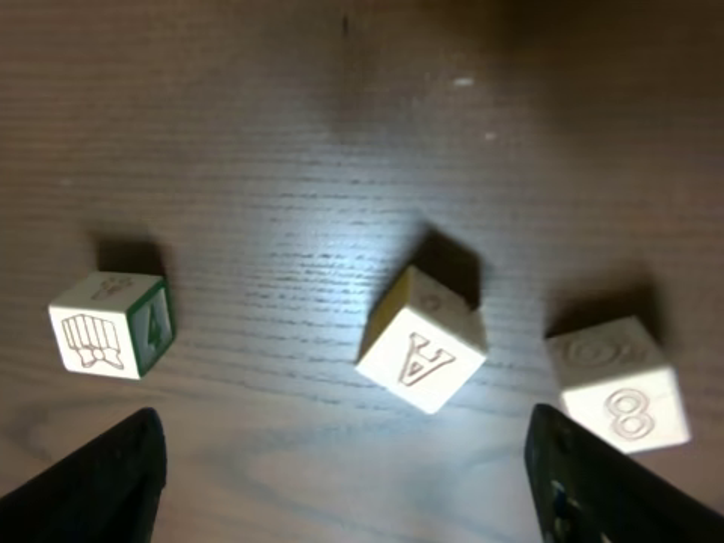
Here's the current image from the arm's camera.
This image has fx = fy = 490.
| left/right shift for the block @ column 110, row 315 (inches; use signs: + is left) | 3.0 |
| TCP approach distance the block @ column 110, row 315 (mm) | 70 |
